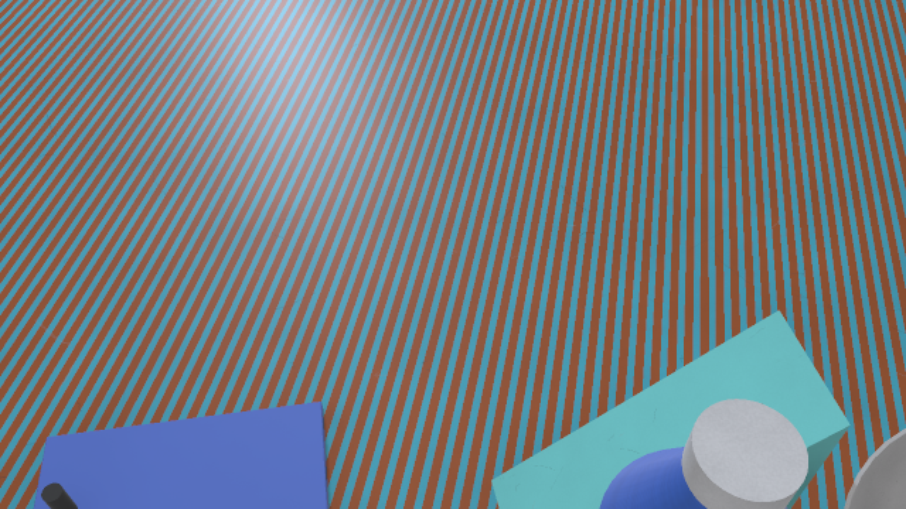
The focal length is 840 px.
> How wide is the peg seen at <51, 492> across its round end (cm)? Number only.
0.9
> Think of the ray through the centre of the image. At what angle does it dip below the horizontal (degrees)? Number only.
49
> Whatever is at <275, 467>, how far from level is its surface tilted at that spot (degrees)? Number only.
0
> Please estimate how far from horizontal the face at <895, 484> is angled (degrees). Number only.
66
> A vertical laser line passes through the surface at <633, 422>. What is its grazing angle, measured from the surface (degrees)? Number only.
50
